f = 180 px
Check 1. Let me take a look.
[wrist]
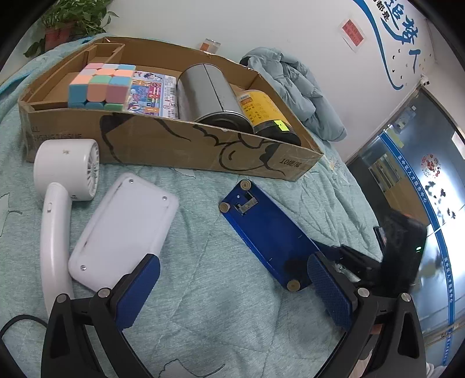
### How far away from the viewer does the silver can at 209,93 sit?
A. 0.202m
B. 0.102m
A

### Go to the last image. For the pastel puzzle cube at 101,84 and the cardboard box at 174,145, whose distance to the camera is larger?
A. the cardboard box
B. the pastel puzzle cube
A

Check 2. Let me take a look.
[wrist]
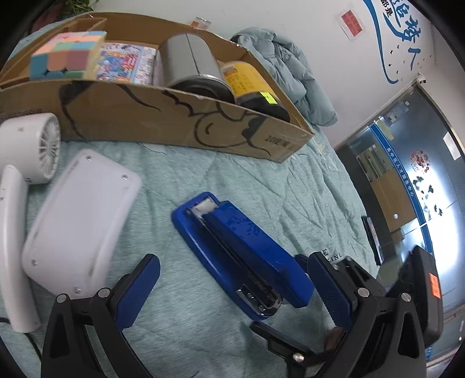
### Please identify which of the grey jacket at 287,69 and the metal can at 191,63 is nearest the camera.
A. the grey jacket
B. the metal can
B

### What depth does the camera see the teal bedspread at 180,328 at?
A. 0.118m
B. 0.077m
A

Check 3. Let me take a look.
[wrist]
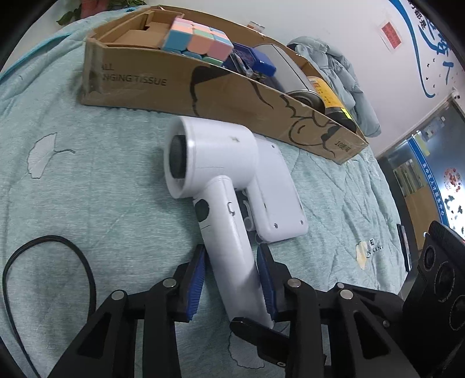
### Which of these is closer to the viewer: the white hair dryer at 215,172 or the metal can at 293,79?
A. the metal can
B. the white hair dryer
B

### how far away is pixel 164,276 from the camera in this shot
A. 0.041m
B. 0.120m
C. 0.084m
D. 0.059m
B

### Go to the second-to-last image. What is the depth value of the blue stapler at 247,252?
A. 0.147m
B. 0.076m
A

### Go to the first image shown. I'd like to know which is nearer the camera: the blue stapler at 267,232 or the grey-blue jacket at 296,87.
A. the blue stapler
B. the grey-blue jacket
A

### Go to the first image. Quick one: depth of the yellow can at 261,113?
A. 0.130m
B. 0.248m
B

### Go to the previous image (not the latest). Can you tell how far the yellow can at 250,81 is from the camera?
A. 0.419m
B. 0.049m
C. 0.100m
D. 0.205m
D

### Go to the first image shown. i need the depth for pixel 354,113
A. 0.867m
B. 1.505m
B

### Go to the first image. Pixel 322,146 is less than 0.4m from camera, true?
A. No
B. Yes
A

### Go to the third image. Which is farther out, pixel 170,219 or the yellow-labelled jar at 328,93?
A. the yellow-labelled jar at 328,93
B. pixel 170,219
A

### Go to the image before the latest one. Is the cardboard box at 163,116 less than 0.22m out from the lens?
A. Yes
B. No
A

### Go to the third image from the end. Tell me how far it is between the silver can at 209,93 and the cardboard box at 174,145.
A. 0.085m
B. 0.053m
A

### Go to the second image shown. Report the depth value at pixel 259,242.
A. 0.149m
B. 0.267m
A

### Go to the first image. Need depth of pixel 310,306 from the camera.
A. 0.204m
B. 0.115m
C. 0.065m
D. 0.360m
A

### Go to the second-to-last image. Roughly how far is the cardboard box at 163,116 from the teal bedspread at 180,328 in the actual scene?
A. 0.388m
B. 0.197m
B

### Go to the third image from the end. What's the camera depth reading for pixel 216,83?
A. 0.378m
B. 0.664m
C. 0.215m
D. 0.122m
C

